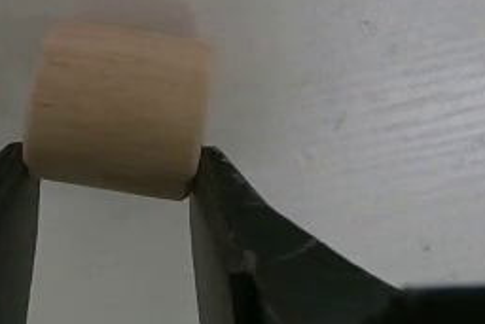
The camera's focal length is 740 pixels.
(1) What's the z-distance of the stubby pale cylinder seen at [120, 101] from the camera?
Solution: I'd estimate 12.0cm.
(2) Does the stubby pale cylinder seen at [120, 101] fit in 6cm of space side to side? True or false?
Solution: True.
